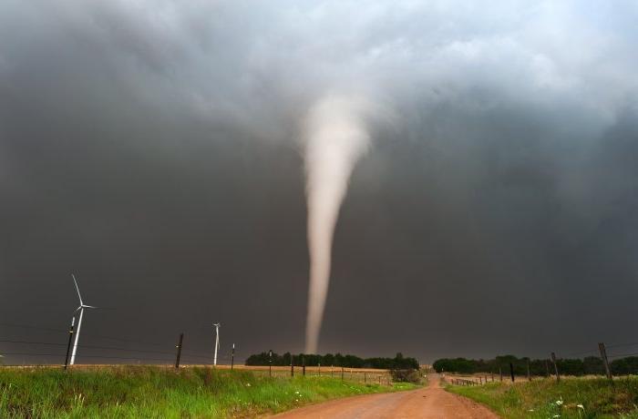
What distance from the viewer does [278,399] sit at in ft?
80.6

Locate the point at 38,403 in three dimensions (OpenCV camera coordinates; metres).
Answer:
(-8.97, 6.20, 12.73)

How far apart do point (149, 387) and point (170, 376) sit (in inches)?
153

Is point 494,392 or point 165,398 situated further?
point 494,392

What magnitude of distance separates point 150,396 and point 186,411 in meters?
2.30

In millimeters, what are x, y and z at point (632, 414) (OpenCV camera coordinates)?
(8954, 5861, 11336)

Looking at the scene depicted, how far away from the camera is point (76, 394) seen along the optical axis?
14648 mm

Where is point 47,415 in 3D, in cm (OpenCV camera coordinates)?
(-786, 598, 1152)

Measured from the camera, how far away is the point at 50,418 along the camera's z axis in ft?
37.0

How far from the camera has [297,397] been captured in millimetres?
27719

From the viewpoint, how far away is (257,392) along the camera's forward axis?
2431 centimetres

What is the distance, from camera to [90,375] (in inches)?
687

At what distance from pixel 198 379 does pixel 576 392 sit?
20948 millimetres

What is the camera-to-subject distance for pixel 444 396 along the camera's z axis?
3838cm

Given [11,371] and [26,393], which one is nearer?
[26,393]

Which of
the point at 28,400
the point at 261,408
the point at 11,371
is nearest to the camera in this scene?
the point at 28,400

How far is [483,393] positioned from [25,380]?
1334 inches

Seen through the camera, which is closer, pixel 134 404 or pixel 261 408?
pixel 134 404

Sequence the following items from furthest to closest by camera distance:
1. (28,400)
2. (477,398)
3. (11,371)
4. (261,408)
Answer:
(477,398)
(261,408)
(11,371)
(28,400)

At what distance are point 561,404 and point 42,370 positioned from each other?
23.1 meters

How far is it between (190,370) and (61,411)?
44.2 feet

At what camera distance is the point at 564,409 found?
1689 centimetres

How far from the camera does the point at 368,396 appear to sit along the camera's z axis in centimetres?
3762
